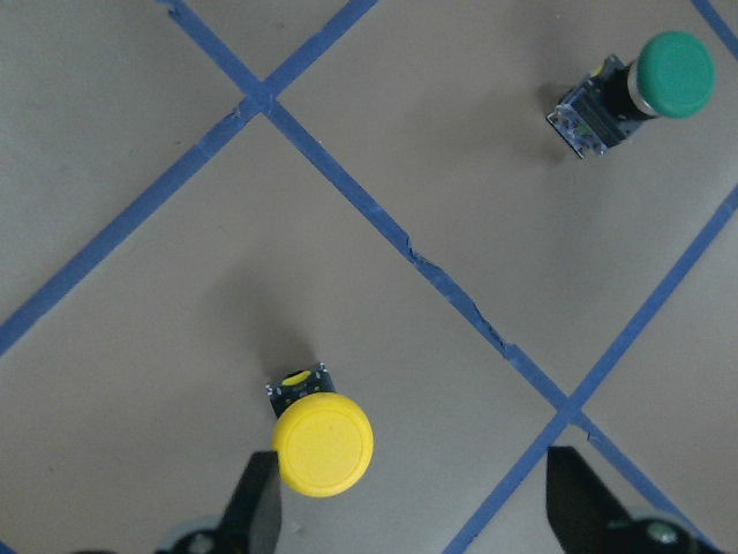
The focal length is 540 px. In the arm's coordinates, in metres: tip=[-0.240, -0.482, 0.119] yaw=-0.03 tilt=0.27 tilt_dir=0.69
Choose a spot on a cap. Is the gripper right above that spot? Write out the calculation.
Cap: pixel (324, 439)
Going straight down, the gripper lands at: (378, 436)
Offset right in the image ≈ -0.021 m
Offset up in the image ≈ 0.001 m
Image right, in the arm's axes = (cos(yaw), sin(yaw)) = (cos(-0.03), sin(-0.03)) = (1.000, -0.030)
Image up, in the arm's axes = (-sin(yaw), cos(yaw)) = (0.030, 1.000)
Move = offset right × image right + offset up × image up = -0.021 × (1.000, -0.030) + 0.001 × (0.030, 1.000) = (-0.021, 0.002) m
New position = tip + move = (-0.240, -0.482) + (-0.021, 0.002) = (-0.261, -0.480) m
Distance to move = √((-0.021)² + 0.002²) = 0.021 m
Lined up (within 0.02 m)? 0.021 ≥ 0.02, so no
